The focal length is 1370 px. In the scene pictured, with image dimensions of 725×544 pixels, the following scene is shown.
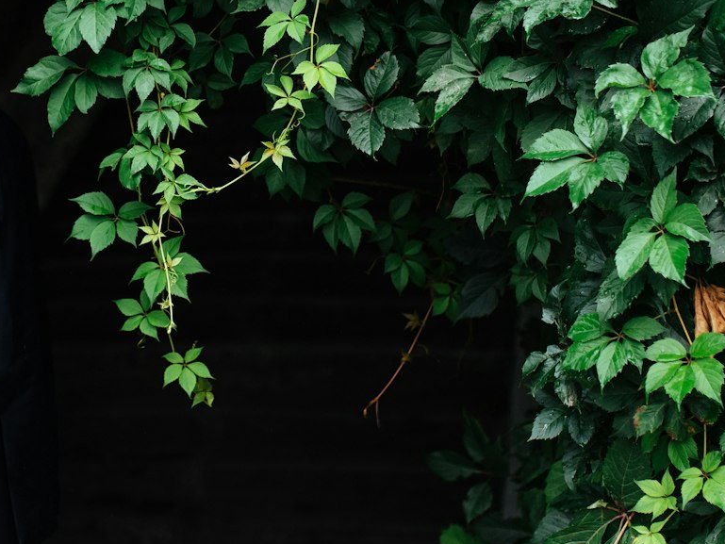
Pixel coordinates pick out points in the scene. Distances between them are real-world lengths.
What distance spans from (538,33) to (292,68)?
0.44 meters

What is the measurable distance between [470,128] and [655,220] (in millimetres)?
407

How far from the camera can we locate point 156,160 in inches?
97.6

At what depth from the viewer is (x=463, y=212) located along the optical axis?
2583mm

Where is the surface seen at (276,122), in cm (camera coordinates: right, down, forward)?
(-16, -28, 254)

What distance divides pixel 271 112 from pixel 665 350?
79 cm

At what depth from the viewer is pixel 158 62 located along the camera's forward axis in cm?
246

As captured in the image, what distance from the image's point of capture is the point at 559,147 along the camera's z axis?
228 centimetres

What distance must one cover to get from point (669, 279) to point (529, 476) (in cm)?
90

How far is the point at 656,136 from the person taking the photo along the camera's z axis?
7.56 ft

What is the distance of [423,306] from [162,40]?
3.90m

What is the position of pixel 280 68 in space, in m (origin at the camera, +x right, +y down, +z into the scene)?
(-0.15, -0.38, 2.56)

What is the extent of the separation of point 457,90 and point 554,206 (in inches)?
12.7

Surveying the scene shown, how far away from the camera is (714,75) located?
227cm

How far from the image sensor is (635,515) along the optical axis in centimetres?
253

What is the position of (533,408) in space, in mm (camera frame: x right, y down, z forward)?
(474, 383, 4064)

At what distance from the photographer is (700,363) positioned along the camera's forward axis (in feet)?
7.44

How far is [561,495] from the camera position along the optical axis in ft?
8.65
